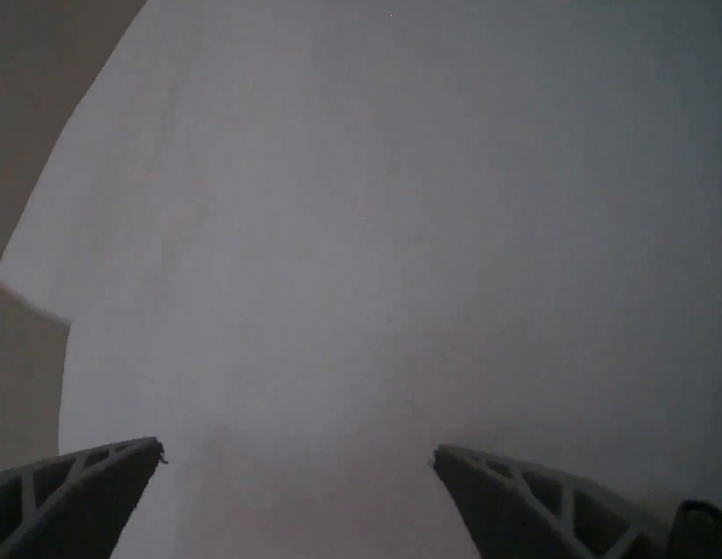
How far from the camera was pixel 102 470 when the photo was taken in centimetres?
7.9

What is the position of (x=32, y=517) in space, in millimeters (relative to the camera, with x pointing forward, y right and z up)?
(58, -56, -41)

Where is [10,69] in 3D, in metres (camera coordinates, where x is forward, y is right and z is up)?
(0.229, -0.220, 0.142)

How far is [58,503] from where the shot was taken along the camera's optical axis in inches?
2.50

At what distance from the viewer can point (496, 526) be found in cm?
8.7

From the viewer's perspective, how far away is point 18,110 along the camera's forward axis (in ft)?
0.793

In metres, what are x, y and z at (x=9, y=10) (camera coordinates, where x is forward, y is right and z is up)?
(0.216, -0.214, 0.177)

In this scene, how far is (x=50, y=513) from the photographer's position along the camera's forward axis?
6.1 cm

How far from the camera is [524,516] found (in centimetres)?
7.9

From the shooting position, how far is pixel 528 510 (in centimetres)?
7.8

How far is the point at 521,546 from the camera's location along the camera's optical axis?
0.258 ft

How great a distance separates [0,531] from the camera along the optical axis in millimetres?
59
